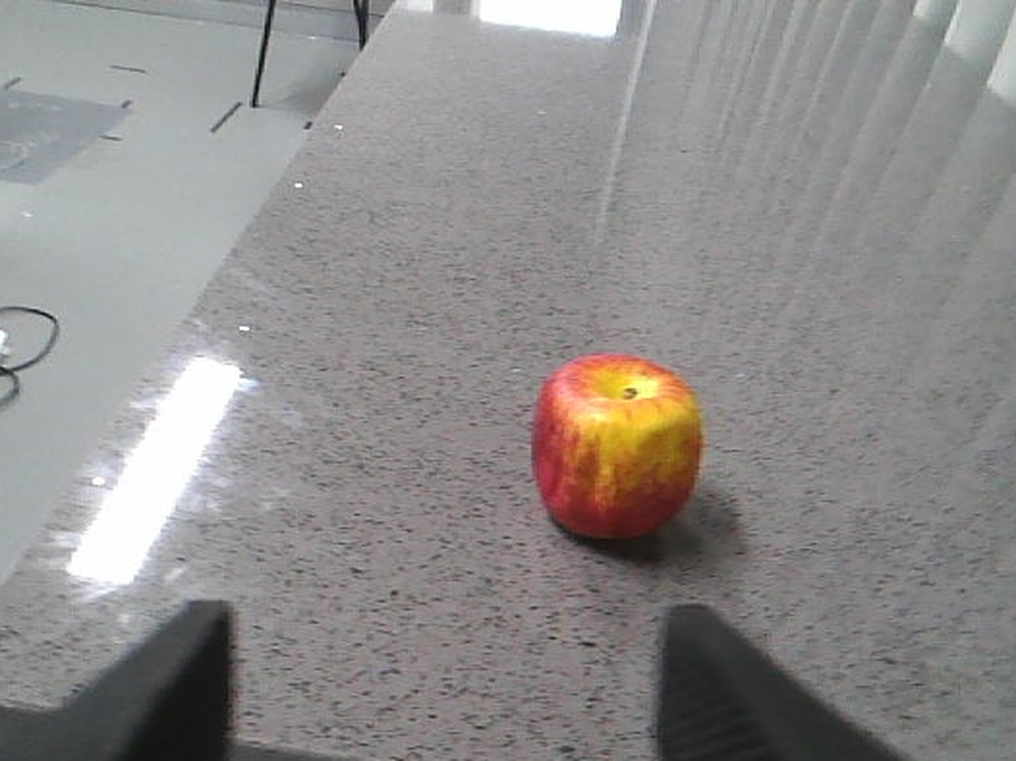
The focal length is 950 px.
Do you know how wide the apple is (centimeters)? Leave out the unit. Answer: 6.9
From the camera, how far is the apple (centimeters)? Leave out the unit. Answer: 37.0
